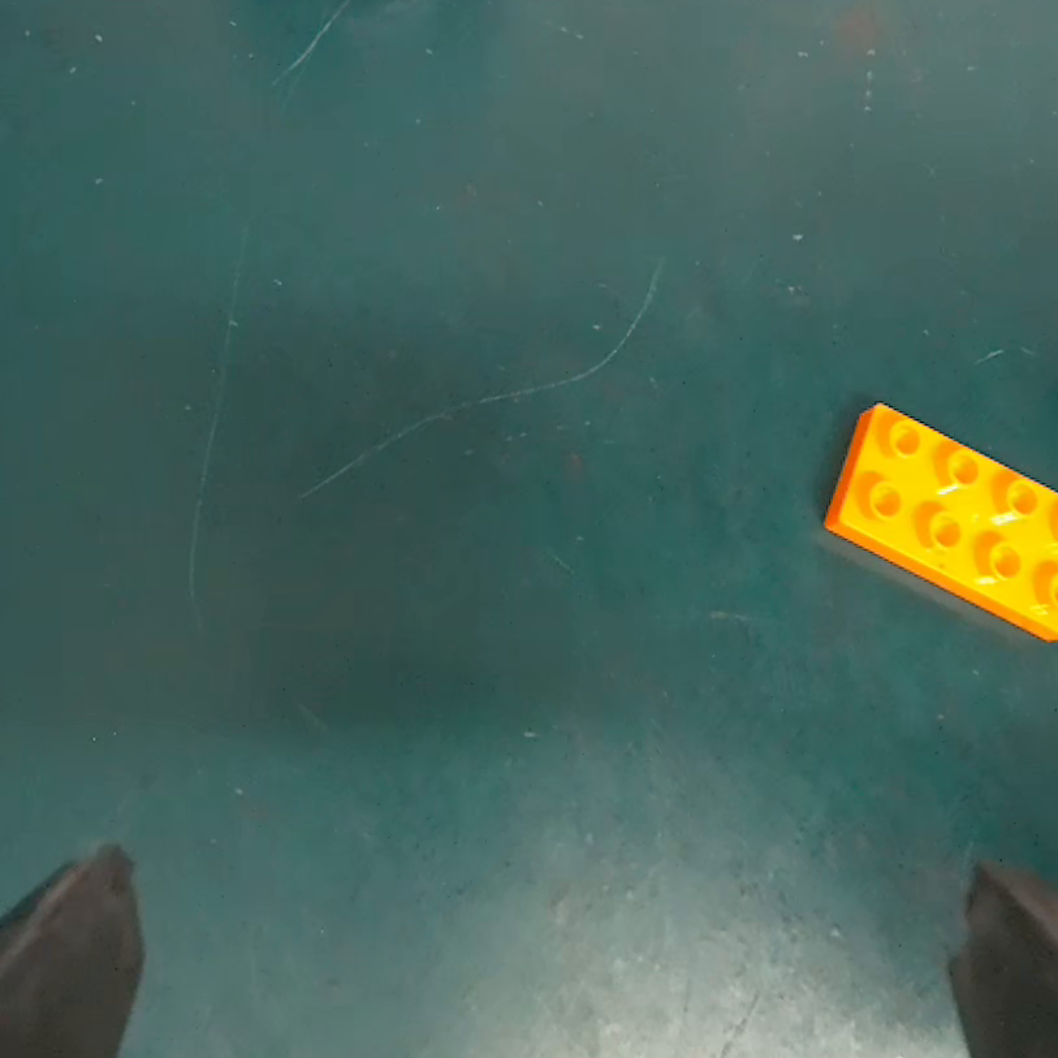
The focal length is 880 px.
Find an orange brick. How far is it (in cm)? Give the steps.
Position in the image: (931, 504)
Opposite edges: (938, 586), (999, 464)
Apparent size = √((999 - 938)² + (586 - 464)²) = 136 px
True size ≈ 3.3 cm
Distance from the camera = focal length × true size / apparent size = 880 × 3.3 / 136 = 21.4 cm
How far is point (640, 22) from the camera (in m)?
0.249
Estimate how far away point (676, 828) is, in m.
0.197
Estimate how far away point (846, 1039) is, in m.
0.189
